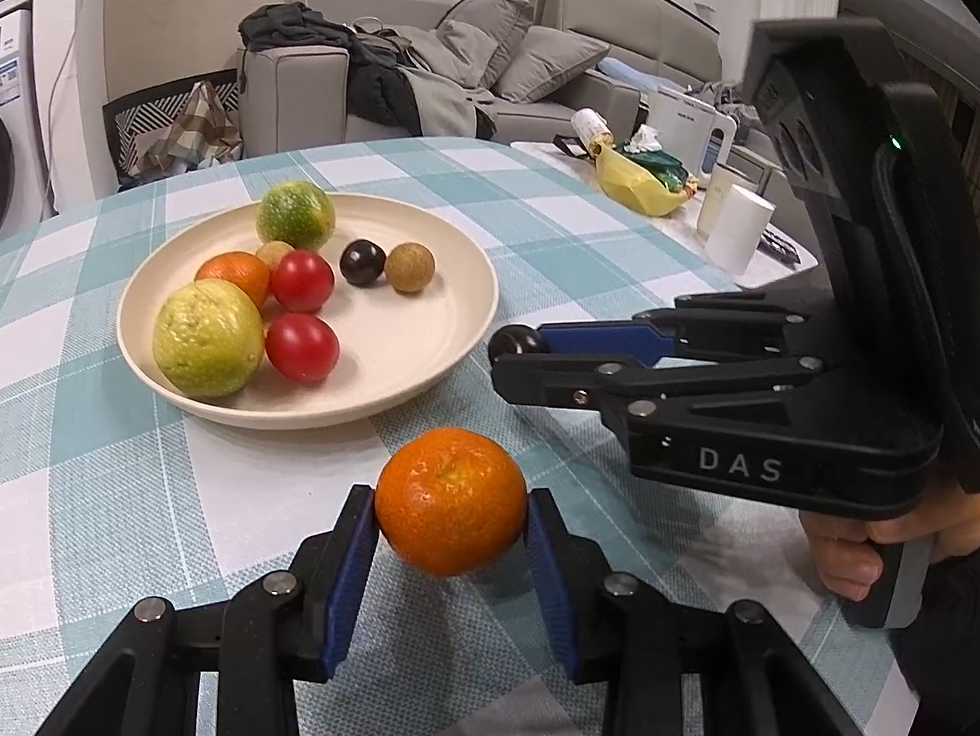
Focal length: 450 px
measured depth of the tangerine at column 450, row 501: 10.7 centimeters
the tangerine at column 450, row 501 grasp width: 4.0 centimeters
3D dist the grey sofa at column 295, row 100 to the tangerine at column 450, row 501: 117.9 centimeters
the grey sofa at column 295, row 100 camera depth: 92.4 centimeters
